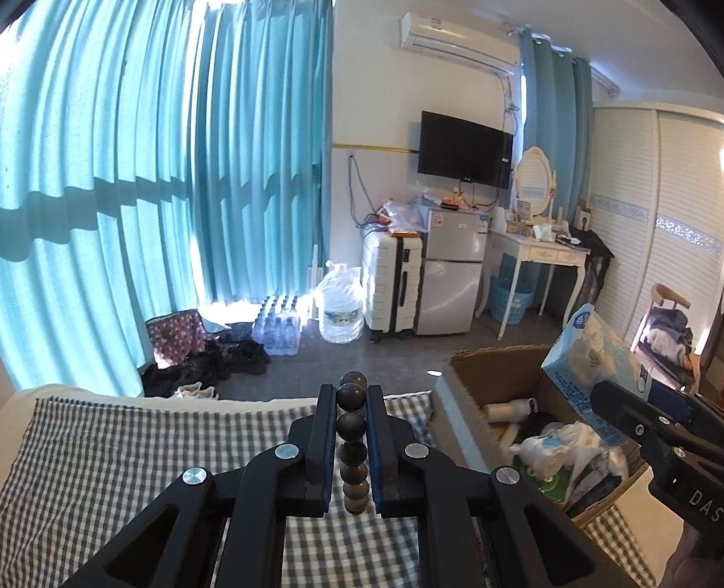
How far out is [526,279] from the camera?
7.139 feet

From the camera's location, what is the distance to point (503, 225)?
184.4cm

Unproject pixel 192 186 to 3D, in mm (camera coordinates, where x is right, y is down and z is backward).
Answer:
(-1076, -720, -1629)

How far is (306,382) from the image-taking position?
142.3 cm

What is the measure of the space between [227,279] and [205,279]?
0.163m

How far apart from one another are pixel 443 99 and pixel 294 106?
0.971 meters

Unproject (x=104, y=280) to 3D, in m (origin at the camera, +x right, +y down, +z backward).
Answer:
(-0.968, -0.076, -0.826)

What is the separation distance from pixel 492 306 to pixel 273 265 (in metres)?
1.630

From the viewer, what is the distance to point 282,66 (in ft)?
4.909

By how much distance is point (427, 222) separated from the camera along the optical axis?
1643mm

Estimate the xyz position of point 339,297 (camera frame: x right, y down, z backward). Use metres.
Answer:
(-0.128, 0.020, -1.684)

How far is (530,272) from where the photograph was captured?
2.176 metres

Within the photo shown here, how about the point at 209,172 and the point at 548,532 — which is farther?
the point at 209,172

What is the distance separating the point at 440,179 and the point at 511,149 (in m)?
0.619

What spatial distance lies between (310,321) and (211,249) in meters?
0.858

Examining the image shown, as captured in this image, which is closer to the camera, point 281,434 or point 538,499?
point 538,499

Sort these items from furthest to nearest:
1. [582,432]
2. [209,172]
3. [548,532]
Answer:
[209,172]
[582,432]
[548,532]

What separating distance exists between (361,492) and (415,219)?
5.536ft

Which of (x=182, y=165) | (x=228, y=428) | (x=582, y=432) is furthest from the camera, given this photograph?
(x=182, y=165)

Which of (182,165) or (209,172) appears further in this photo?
(209,172)

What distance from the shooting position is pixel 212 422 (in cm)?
41.1

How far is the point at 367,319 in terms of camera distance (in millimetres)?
1840

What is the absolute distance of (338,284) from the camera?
5.544 ft
